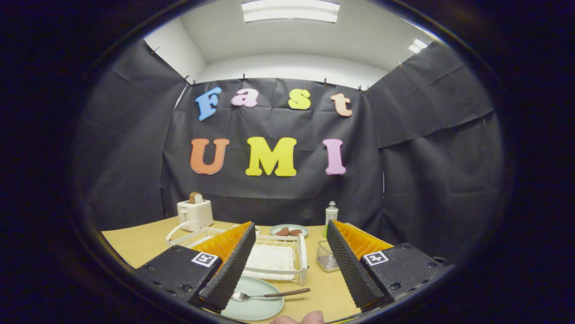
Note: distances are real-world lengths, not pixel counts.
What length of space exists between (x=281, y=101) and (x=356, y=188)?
1013 millimetres

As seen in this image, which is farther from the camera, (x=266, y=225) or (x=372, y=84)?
(x=372, y=84)

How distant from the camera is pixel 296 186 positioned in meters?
0.970

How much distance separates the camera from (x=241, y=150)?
98.0cm

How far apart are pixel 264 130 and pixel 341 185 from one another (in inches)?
28.76

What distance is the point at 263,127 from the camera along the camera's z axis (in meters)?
1.041

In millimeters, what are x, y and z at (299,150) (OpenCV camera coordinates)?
(59, -127, 1040)

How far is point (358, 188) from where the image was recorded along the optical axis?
3.323 feet

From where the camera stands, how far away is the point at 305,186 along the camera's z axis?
38.31 inches

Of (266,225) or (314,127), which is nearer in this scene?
(266,225)

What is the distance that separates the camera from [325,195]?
979 mm

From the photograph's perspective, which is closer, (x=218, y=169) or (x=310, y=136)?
(x=218, y=169)

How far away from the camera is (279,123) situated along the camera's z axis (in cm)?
107.0

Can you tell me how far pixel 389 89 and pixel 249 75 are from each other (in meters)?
1.357

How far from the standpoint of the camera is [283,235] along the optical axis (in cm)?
63.1

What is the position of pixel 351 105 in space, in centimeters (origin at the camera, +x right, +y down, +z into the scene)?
(58.2, -66.2, 119.6)

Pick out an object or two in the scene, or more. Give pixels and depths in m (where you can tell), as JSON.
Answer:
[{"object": "white dish rack", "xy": [287, 258], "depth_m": 0.385}, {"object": "pale green plate", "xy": [256, 306]}, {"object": "small bottle", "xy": [331, 212], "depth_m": 0.624}, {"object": "white toaster", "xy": [195, 214], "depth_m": 0.540}, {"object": "small clear mesh basket", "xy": [326, 256]}]

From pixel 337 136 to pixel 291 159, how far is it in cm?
43.5
